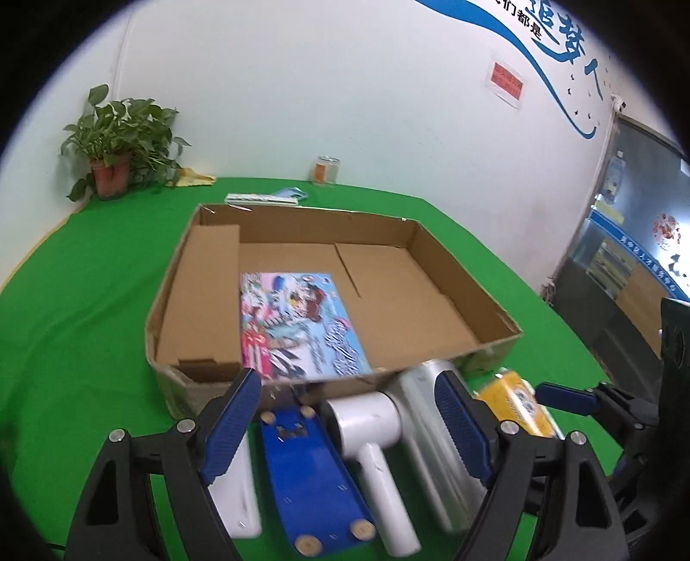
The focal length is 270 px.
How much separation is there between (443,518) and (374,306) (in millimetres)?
305

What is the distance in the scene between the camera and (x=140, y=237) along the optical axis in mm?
432

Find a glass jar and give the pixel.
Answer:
(326, 169)

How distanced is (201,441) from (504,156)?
1540mm

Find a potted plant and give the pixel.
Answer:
(117, 143)

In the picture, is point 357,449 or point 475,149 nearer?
point 357,449

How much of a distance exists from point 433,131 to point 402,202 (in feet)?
1.191

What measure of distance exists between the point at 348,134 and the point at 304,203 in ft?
1.276

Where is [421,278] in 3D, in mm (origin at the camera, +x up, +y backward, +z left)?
(39, -511, -148)

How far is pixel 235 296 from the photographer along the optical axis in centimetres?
25.7

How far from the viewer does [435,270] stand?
503mm

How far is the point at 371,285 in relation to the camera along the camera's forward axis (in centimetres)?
44.6

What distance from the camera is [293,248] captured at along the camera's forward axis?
485mm

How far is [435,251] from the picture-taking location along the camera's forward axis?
501mm

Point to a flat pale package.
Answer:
(263, 200)

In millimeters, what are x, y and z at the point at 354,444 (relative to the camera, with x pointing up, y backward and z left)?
(-119, -193, -7)

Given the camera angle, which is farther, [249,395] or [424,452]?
[424,452]

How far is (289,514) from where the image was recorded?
136mm

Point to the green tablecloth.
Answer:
(86, 302)

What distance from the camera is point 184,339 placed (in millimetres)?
197

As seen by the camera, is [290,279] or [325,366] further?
[290,279]
